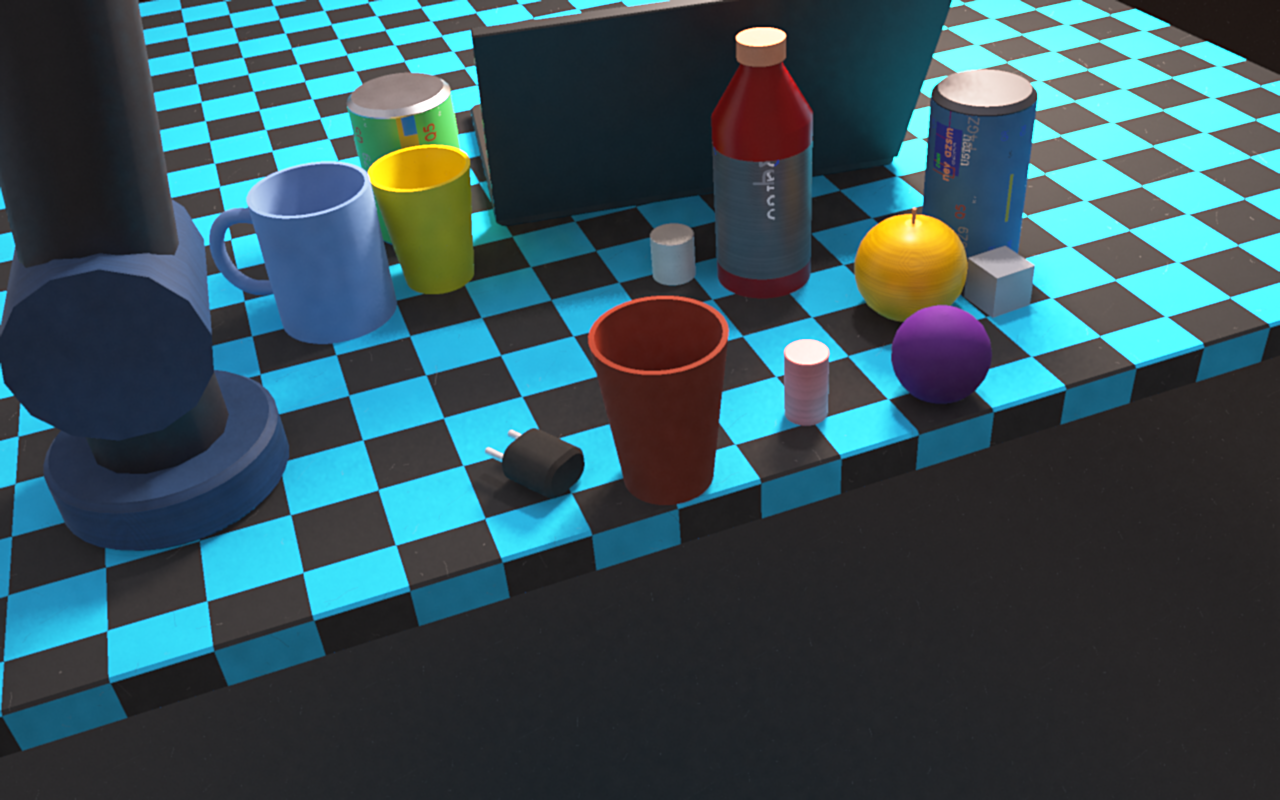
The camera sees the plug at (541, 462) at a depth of twenty-six inches.
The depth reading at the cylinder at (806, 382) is twenty-seven inches.
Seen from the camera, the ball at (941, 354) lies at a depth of twenty-seven inches.
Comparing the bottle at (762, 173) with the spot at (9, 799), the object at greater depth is the spot at (9, 799).
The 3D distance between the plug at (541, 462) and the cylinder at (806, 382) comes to six inches.
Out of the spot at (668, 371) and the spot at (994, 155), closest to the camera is the spot at (668, 371).
